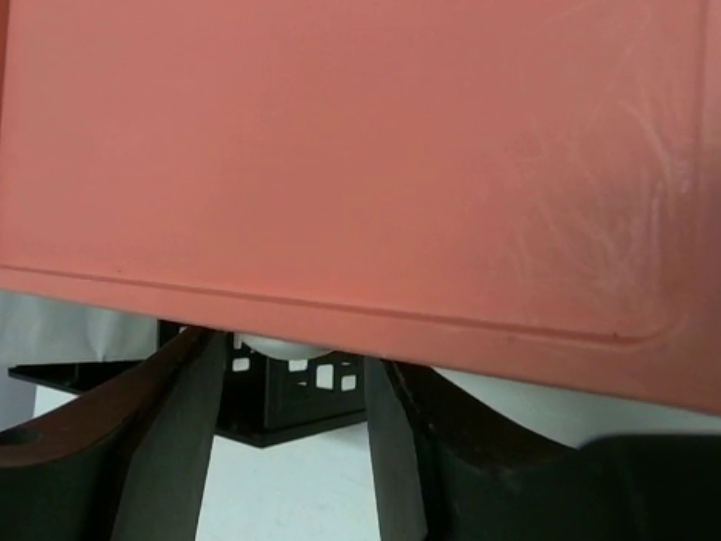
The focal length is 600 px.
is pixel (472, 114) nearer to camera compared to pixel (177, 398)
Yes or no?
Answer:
yes
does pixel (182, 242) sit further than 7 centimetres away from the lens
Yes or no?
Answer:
yes
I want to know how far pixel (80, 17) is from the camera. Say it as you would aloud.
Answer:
thirteen centimetres
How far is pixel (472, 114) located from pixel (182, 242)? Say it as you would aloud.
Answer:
six centimetres
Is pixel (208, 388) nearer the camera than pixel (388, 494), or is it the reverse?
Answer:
pixel (388, 494)
